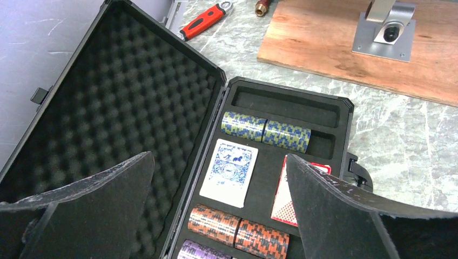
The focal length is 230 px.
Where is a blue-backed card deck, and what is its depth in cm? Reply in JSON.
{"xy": [228, 176], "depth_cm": 34.7}
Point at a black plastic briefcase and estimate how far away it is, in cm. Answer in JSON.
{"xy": [140, 96], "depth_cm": 34.0}
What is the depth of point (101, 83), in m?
0.308
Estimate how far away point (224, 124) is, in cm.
37.0
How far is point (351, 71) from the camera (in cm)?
43.0
